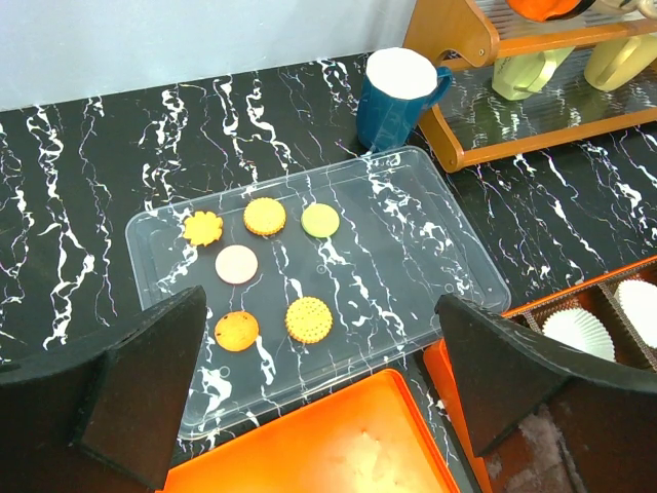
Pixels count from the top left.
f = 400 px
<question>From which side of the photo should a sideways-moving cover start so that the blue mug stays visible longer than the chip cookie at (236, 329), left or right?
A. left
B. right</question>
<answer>A</answer>
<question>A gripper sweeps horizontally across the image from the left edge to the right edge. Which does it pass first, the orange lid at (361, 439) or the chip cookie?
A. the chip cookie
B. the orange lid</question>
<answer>A</answer>
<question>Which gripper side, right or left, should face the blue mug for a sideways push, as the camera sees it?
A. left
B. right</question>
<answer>B</answer>
